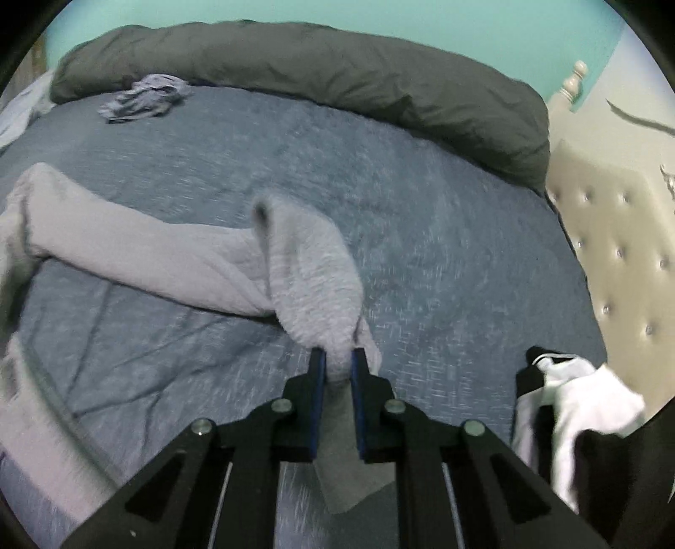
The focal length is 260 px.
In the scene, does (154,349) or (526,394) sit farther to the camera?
(526,394)

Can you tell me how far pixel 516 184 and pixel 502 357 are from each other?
53.4 cm

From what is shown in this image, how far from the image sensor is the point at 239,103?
1.437 feet

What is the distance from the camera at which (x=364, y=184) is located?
15.11 inches

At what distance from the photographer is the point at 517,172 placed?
0.52 m

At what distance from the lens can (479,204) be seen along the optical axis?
1.475 ft

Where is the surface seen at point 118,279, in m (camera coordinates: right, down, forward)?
(-0.222, -0.012, 0.196)

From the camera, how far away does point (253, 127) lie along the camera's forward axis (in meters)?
0.40

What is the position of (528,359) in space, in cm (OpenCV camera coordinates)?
(26.9, 9.5, 28.7)

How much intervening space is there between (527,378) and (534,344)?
0.244ft

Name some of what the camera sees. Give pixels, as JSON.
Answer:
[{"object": "tufted headboard", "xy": [620, 252]}]

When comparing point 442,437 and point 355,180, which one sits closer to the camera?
point 442,437

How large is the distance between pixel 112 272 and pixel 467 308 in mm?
416

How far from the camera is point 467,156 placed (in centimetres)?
54.1

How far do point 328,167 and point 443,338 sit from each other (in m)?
0.30

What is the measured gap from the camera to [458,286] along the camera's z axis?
0.33 metres

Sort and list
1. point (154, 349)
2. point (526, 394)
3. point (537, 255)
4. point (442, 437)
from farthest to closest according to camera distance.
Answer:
point (537, 255)
point (526, 394)
point (154, 349)
point (442, 437)

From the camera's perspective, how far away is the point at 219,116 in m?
0.40
